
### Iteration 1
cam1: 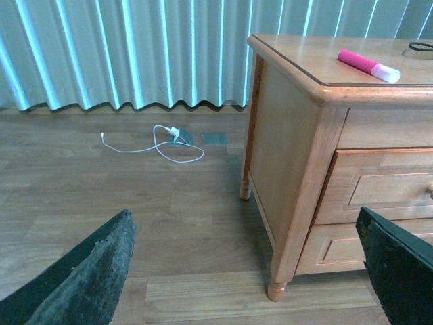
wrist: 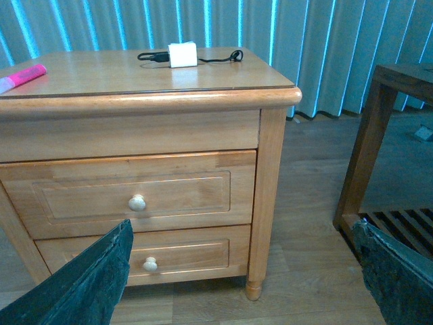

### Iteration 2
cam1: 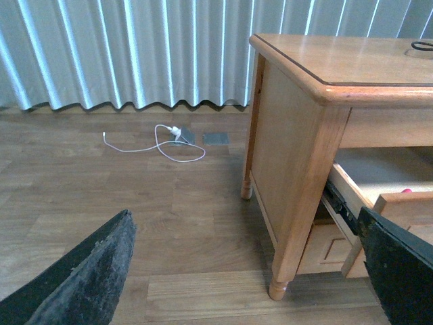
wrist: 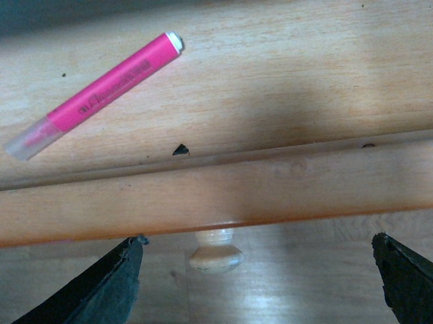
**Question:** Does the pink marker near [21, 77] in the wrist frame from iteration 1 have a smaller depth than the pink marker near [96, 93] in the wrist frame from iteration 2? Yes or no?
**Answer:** No.

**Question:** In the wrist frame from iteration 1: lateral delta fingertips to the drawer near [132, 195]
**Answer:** Left: 141 millimetres.

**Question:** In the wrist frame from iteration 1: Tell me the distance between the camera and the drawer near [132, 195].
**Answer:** Around 418 millimetres.

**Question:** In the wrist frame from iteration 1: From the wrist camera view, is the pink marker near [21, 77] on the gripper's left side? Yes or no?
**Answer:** Yes.

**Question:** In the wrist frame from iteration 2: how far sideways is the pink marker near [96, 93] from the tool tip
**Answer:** Left: 95 millimetres.

